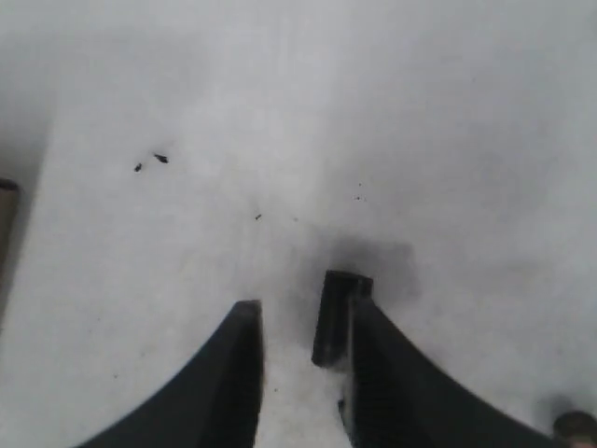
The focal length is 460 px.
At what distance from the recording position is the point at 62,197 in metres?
0.186

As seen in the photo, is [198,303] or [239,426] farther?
[198,303]

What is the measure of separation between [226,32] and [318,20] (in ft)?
0.128

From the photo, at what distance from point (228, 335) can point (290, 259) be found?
8.9 cm

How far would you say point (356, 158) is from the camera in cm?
18.7

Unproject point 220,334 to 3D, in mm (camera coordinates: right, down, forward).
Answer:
(-16, 27, 95)

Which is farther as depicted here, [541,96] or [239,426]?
[541,96]

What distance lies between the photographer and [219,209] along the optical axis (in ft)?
0.605

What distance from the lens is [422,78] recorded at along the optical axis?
0.192 m

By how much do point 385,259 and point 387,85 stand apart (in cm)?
7.2

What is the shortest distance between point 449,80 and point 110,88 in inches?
5.51

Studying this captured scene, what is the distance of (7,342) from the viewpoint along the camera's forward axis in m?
0.180

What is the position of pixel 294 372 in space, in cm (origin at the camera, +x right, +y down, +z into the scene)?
(-0.2, 6.5, 17.9)

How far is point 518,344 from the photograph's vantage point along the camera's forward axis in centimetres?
17.8

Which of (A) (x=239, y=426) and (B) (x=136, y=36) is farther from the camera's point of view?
(B) (x=136, y=36)

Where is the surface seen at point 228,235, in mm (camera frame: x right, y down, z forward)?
(-28, 13, 183)

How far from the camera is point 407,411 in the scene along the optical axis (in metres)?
0.069

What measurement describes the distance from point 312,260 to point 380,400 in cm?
10.2

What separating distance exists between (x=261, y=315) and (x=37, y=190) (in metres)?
0.103

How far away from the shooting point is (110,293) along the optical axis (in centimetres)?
18.1

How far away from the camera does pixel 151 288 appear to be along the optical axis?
18.1 cm
